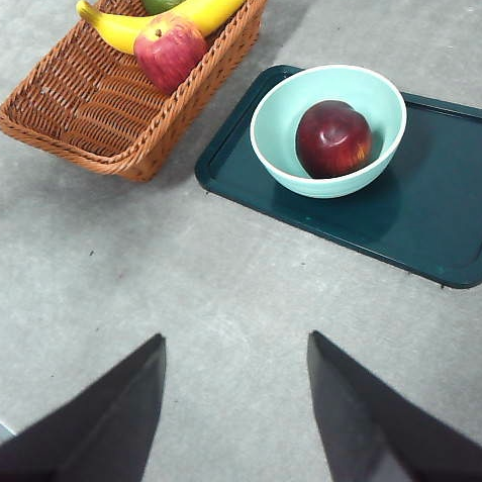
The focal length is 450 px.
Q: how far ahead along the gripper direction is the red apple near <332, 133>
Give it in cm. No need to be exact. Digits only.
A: 25
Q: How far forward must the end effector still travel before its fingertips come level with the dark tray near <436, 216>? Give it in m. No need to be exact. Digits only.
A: 0.24
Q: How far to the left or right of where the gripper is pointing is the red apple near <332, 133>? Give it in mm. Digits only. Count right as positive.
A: +76
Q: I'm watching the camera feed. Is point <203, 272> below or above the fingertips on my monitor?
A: above
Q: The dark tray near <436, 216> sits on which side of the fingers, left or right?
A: right
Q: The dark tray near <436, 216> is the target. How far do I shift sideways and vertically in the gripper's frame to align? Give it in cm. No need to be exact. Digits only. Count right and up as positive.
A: [+16, -4]
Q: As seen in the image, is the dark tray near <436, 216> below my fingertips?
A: no
